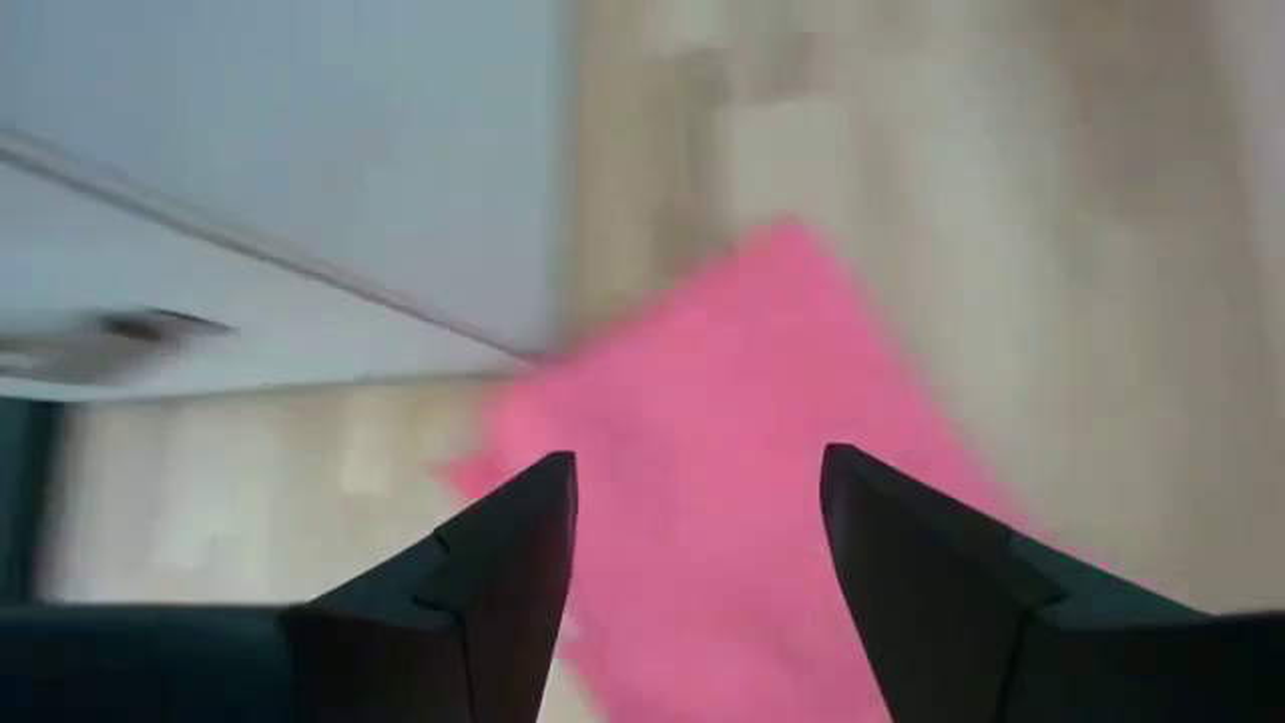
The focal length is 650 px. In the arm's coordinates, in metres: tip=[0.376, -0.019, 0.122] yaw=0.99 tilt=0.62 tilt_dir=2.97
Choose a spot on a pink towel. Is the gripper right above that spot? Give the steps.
Pink towel: at (743, 462)
Spot straight below the gripper: (777, 500)
Error right in the image: about -0.012 m
Error up in the image: about 0.014 m
Image right, in the arm's axes = (cos(yaw), sin(yaw)) = (cos(0.99), sin(0.99)) = (0.549, 0.836)
Image up, in the arm's axes = (-sin(yaw), cos(yaw)) = (-0.836, 0.549)
Move = error right * image right + error up * image up = -0.012 * (0.549, 0.836) + 0.014 * (-0.836, 0.549) = (-0.018, -0.002) m
Goal = tip + move = (0.376, -0.019) + (-0.018, -0.002) = (0.358, -0.021) m
Distance to move = sqrt((-0.018)^2 + (-0.002)^2) = 0.018 m
Lined up (within 0.02 m)? 0.018 < 0.02, so yes
